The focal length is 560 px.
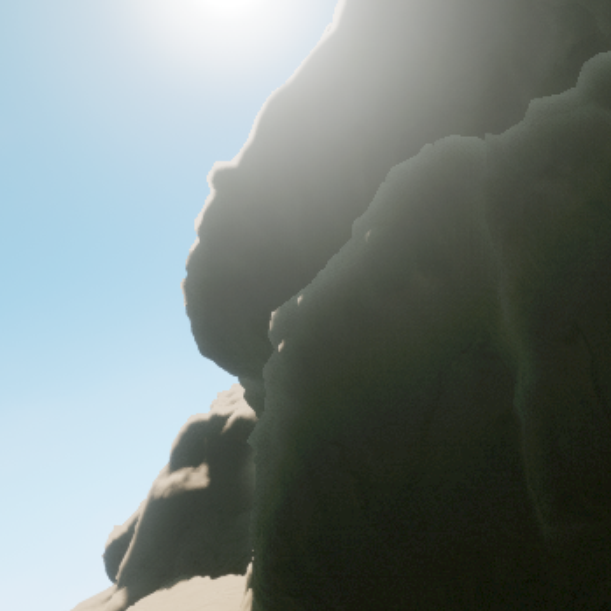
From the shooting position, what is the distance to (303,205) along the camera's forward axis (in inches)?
1531

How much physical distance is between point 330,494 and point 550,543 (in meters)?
5.66

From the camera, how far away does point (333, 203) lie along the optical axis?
36670 millimetres

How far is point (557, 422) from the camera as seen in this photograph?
44.2 feet

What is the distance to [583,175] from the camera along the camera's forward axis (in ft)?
47.5

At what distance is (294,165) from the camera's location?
3766 cm

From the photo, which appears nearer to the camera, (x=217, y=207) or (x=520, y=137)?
(x=520, y=137)

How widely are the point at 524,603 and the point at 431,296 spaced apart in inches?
336

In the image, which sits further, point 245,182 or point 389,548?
point 245,182

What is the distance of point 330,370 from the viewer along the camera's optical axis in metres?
15.8

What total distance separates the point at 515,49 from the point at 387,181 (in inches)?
849

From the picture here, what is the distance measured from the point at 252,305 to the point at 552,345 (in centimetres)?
2962

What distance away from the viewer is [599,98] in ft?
56.7

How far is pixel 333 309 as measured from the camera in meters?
16.0

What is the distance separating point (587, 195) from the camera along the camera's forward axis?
1430cm

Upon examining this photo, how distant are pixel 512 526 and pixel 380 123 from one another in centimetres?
2415

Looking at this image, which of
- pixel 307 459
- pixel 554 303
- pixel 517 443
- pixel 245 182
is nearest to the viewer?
pixel 554 303

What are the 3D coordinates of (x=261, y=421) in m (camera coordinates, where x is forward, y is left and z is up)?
(19.29, 1.54, -3.97)

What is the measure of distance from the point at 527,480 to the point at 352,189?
24000 mm

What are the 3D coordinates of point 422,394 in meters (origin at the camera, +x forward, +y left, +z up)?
(15.66, -3.22, -2.46)

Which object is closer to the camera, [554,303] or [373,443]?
[554,303]

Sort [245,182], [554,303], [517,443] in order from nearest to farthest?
[554,303] < [517,443] < [245,182]

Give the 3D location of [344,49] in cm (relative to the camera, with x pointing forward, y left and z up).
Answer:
(3702, -247, 1689)
